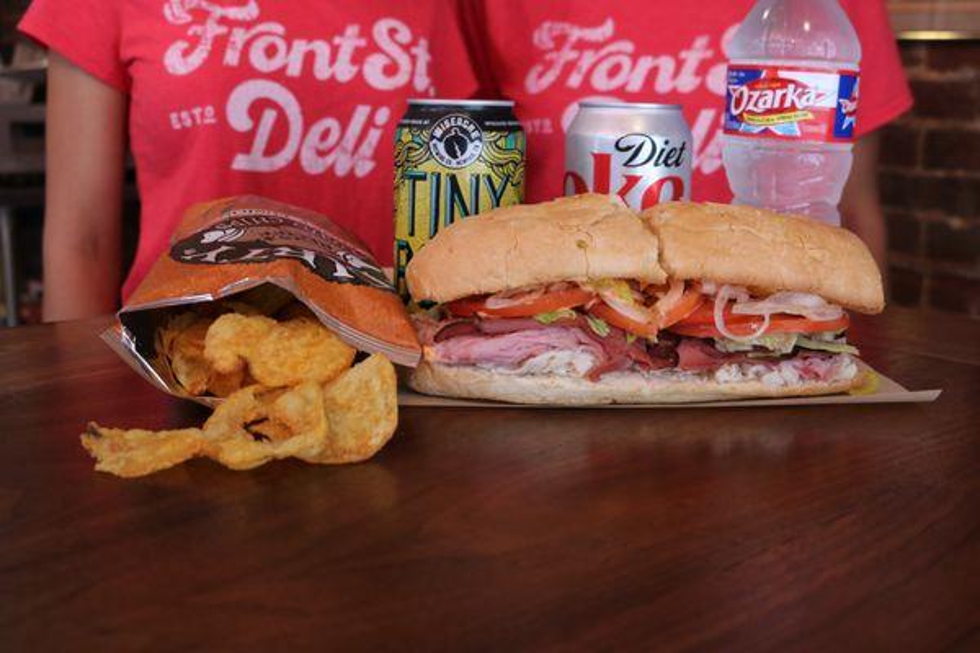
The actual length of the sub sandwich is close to 223 mm.
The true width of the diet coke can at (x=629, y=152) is 65 mm.
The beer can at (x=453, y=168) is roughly 72 mm across.
